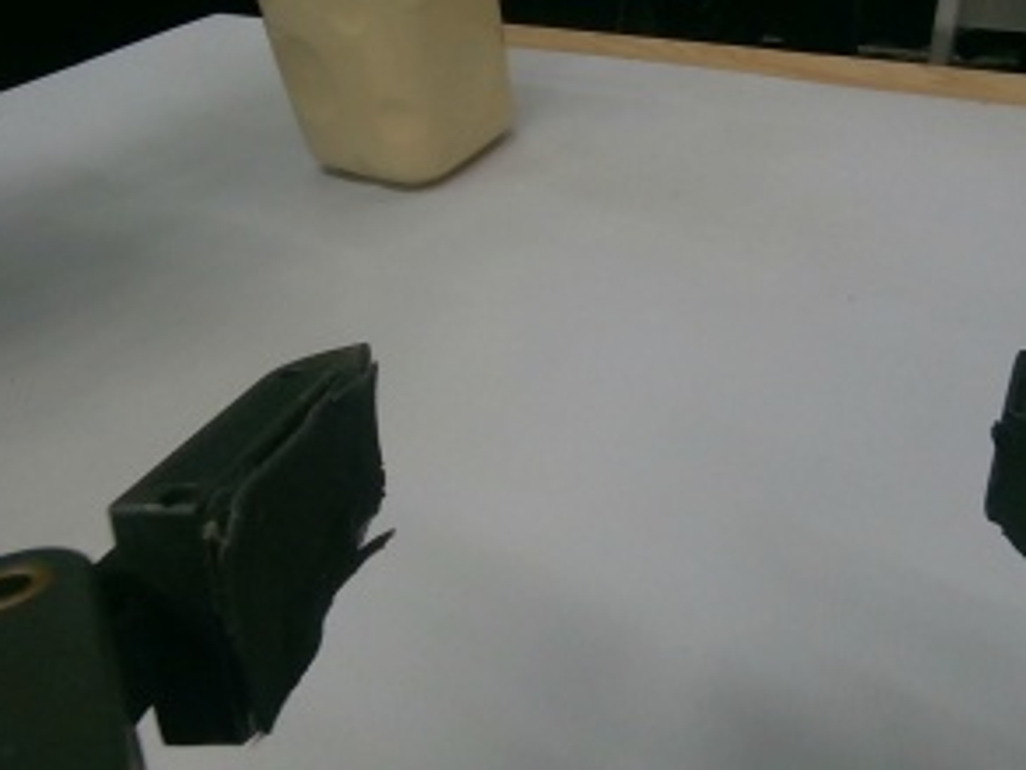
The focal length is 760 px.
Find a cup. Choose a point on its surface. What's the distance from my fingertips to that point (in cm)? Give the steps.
Where the fingertips would meet: at (668, 393), depth ≈ 11.2 cm
Cup: at (386, 50), depth ≈ 30.5 cm
Forward = object depth - fingertip depth = 30.5 - 11.2 = 19.3 cm
Right of the fingertips ≈ -9.8 cm
Down from the fingertips ≈ -12.6 cm
Distance = √(forward² + right² + down²) = √(19.3² + (-9.8)² + (-12.6)²) = 25.0 cm
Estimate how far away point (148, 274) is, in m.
0.313
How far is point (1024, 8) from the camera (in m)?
1.467
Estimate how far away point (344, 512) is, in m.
0.085
